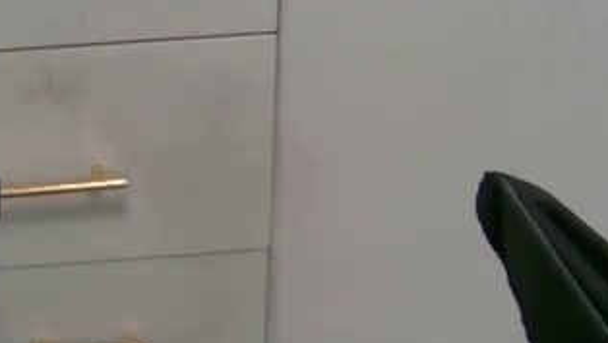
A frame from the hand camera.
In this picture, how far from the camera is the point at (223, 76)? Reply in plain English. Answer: The camera depth at the point at (223, 76) is 0.527 m.
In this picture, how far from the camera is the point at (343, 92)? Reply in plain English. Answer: The camera depth at the point at (343, 92) is 0.564 m.
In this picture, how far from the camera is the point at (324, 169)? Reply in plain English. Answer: The camera depth at the point at (324, 169) is 0.610 m.
